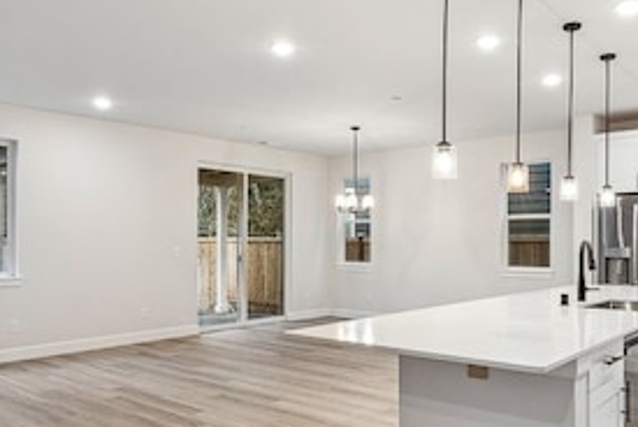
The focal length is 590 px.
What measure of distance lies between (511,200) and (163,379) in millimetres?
5061

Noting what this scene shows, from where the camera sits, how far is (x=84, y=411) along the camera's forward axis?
4588mm

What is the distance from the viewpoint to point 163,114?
720 centimetres

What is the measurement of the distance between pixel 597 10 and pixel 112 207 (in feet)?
19.3

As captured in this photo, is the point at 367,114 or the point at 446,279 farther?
the point at 446,279

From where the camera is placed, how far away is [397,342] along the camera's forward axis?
2.16 m

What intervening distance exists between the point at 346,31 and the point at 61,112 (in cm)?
419

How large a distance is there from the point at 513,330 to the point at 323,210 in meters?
7.69

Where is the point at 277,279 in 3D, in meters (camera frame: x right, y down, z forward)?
(-0.62, 1.11, 9.58)

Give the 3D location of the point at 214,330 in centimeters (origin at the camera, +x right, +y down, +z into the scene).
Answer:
(-142, 169, 836)

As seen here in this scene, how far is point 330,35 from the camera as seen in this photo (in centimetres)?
439

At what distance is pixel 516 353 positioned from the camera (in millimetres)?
1900

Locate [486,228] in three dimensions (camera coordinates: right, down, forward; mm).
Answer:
(2403, 237, 8096)

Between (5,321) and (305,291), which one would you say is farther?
(305,291)

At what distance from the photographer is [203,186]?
880 centimetres

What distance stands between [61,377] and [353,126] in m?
4.36

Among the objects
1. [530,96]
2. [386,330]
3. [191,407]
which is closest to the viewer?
[386,330]

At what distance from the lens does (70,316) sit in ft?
23.4

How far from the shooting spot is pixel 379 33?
4.29 metres

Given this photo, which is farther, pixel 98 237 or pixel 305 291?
pixel 305 291

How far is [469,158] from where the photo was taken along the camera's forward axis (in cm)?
832

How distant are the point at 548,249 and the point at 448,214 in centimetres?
159

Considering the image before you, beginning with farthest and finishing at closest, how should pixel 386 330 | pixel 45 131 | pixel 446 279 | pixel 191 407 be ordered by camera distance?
pixel 446 279 > pixel 45 131 > pixel 191 407 > pixel 386 330
